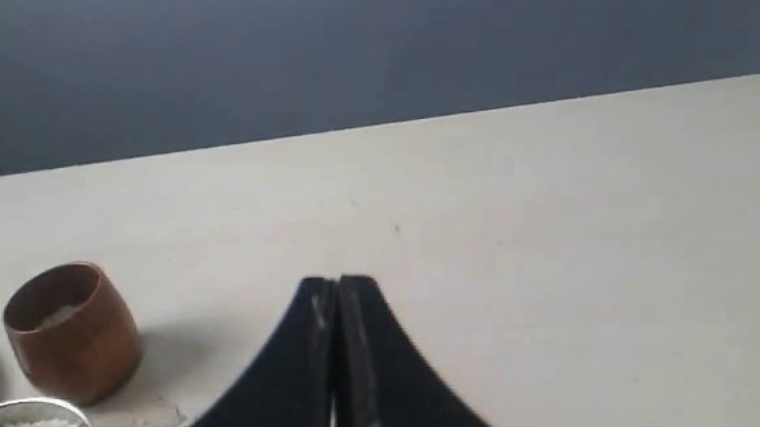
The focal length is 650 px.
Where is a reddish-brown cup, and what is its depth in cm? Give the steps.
Location: (70, 327)
Edge pixels: (34, 277), (110, 392)
Apparent size = √((110 − 34)² + (392 − 277)²) = 138 px
True size ≈ 9.6 cm
Depth = focal length × true size / apparent size = 650 × 9.6 / 138 = 45.2 cm
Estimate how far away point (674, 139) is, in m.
0.58
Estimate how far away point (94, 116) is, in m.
1.02
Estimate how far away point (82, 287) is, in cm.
47.4
